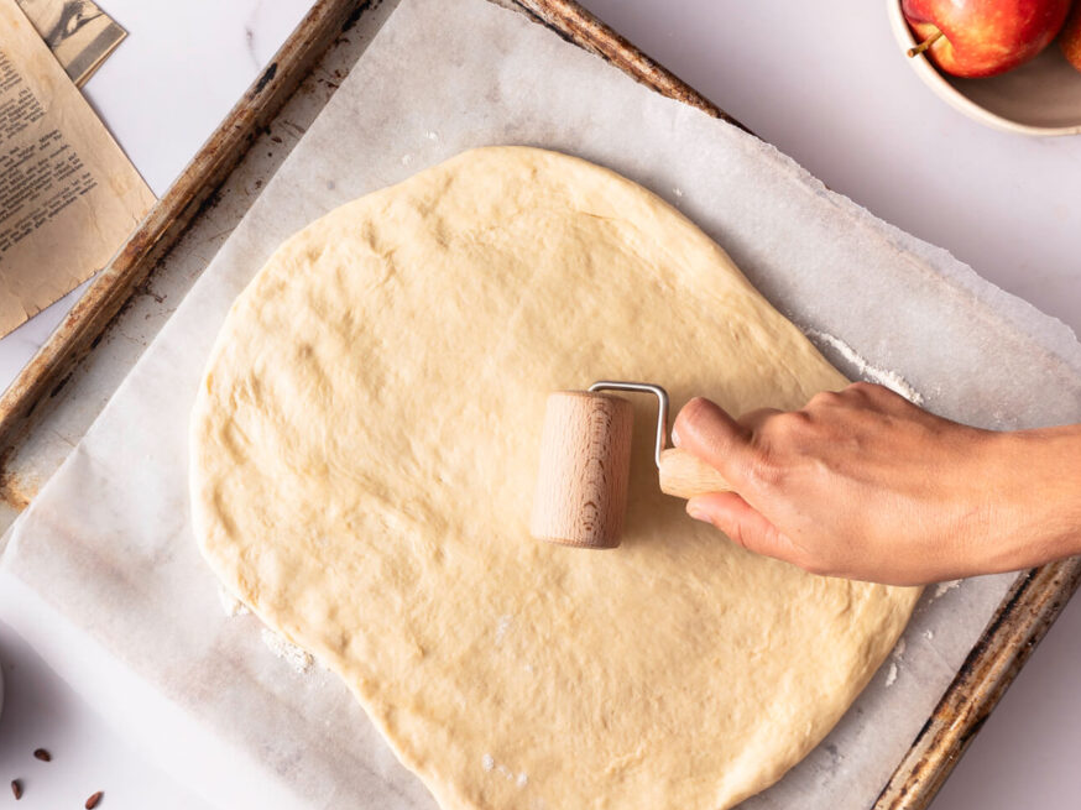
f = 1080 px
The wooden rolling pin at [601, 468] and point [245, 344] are 0.175 meters apart.
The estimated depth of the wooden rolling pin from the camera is 0.442 meters.
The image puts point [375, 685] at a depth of 0.479 meters.
